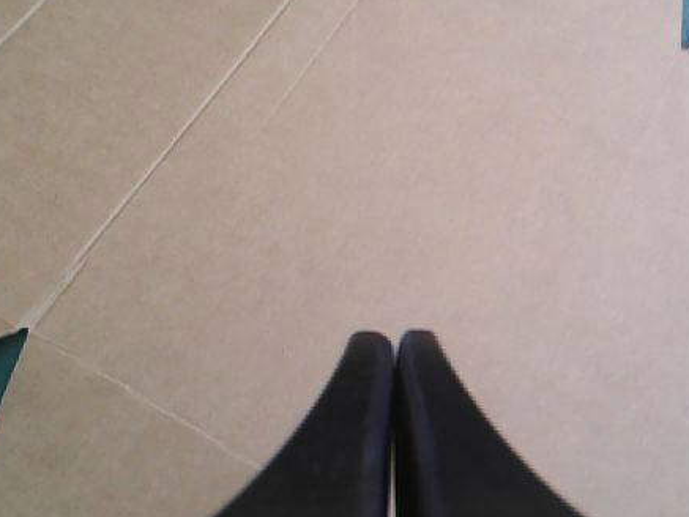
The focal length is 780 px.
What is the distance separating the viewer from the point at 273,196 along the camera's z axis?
1.129 feet

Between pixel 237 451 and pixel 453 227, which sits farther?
pixel 453 227

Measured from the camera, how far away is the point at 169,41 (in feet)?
1.21

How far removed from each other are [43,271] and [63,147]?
5.8 cm

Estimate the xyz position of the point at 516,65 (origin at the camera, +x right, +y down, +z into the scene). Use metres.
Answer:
(0.085, -0.095, 0.374)

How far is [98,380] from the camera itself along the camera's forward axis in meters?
0.31

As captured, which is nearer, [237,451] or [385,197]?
[237,451]

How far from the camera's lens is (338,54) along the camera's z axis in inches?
14.60

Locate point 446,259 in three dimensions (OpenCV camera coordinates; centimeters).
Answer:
(4.5, 0.0, 33.8)

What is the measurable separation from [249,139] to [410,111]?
0.08 meters

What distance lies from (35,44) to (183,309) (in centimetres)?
14.9

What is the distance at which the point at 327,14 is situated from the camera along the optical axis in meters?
0.38

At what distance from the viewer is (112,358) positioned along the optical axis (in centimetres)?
31.7

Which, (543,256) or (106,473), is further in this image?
(543,256)

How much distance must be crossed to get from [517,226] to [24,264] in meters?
0.21

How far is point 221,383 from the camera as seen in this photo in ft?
1.03

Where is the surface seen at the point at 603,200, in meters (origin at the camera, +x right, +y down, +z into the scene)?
(0.118, -0.026, 0.351)

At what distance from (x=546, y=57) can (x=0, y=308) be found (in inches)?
10.63

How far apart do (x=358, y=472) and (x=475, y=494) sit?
0.48 inches

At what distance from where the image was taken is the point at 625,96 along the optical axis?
370 millimetres

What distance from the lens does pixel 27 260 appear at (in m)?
0.33
